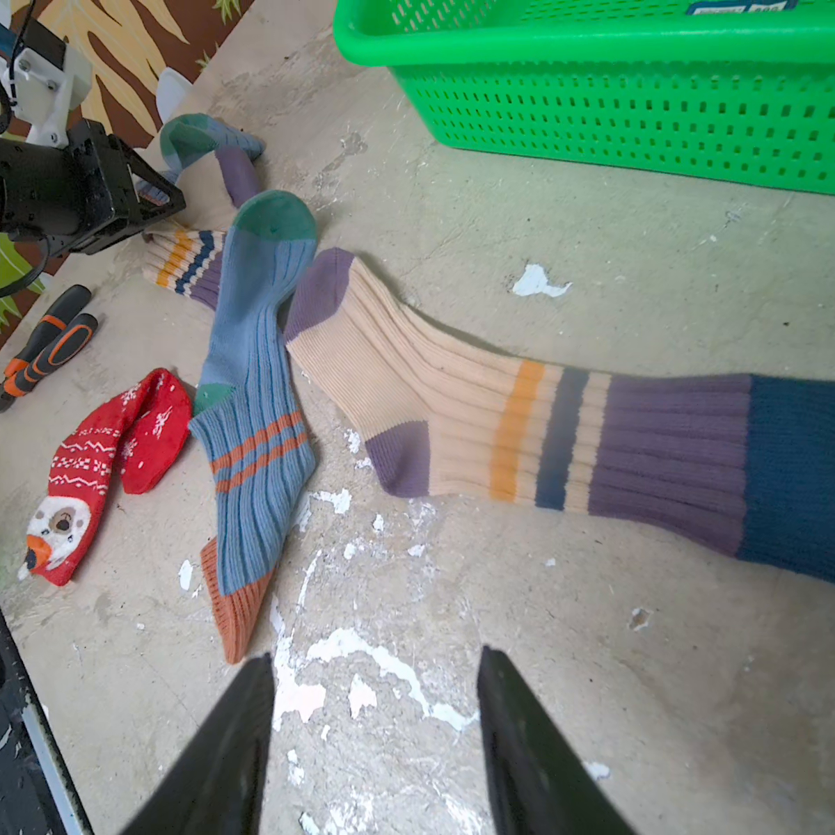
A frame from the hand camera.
nearest fingertip candidate the striped sock @ (250, 430) vs the argyle sock @ (742, 459): The argyle sock
